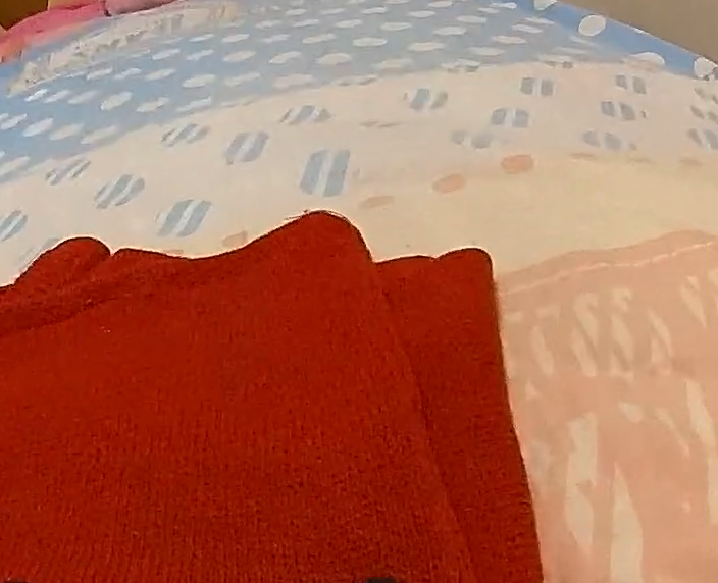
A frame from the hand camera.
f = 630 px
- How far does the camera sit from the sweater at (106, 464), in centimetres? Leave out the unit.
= 14.4
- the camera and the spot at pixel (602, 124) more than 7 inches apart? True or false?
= true
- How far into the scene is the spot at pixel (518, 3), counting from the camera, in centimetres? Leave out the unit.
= 61.2
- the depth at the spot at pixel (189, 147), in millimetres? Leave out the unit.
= 343
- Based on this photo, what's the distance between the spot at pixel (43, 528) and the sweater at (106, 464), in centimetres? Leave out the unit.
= 2.3
